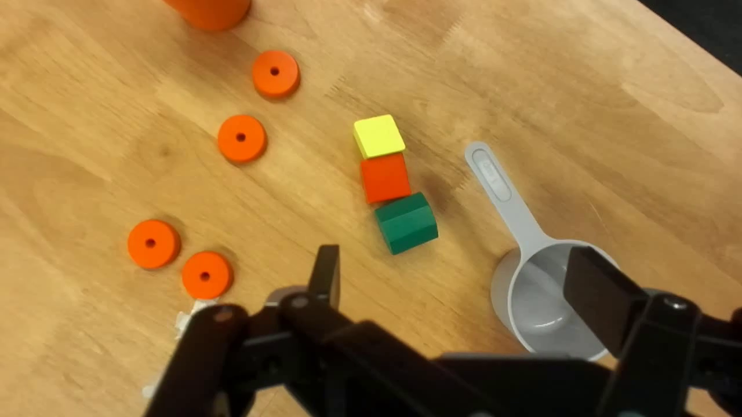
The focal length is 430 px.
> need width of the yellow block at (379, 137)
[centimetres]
I'd say 3 centimetres.
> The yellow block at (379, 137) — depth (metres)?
0.31 metres.
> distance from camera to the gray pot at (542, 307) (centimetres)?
Approximately 34 centimetres.
